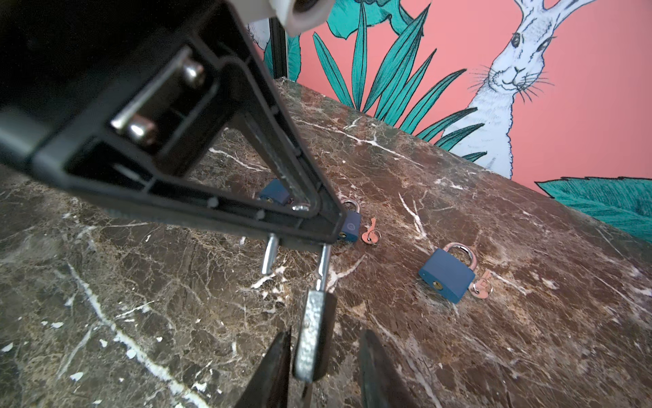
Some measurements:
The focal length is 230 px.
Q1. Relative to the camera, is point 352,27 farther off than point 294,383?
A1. yes

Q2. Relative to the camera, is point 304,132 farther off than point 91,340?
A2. yes

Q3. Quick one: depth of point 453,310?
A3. 23.1 cm

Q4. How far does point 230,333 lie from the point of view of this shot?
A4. 20.6 cm

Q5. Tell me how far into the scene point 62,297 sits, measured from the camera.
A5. 21.7 cm

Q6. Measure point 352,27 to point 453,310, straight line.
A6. 52.7 cm

